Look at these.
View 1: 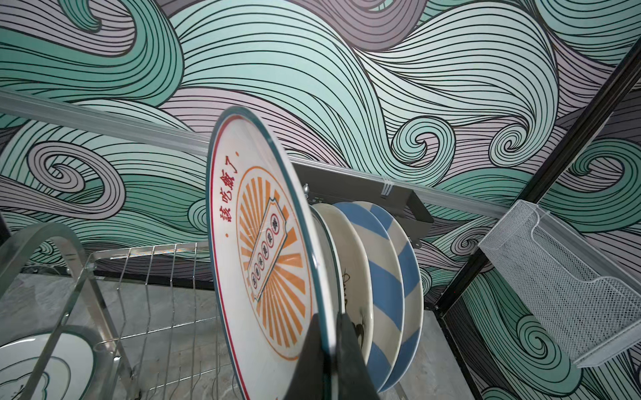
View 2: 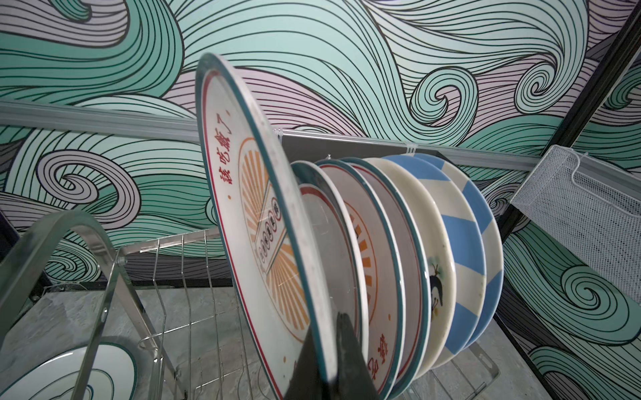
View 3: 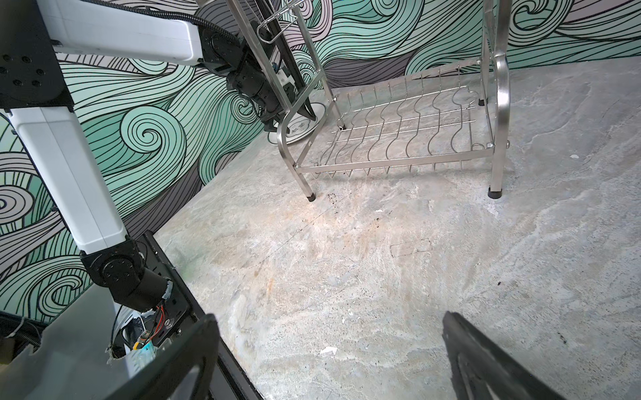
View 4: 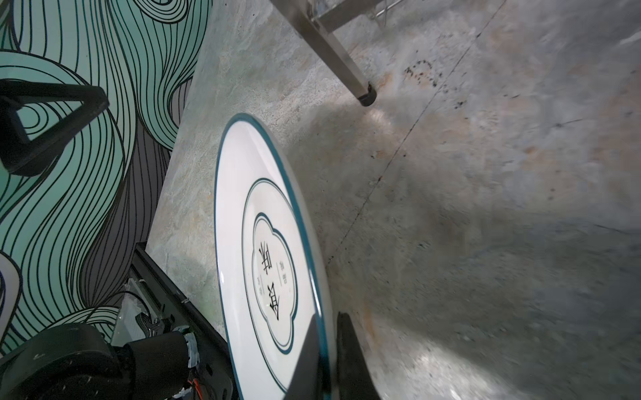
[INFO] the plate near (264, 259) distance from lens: 17.0 cm.
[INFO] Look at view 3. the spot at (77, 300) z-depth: 56.5 cm.
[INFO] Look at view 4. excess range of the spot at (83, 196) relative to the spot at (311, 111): 16.7 cm.
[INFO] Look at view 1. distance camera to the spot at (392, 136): 48.7 cm.
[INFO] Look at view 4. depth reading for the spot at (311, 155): 22.9 cm.
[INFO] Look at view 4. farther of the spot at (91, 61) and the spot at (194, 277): The spot at (91, 61).
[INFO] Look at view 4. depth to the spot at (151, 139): 46.6 cm.
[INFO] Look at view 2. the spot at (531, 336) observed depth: 59.8 cm.
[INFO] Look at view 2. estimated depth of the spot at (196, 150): 45.1 cm.
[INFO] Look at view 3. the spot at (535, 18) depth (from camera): 44.8 cm.
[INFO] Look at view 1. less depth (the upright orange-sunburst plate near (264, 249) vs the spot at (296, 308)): The spot at (296, 308).
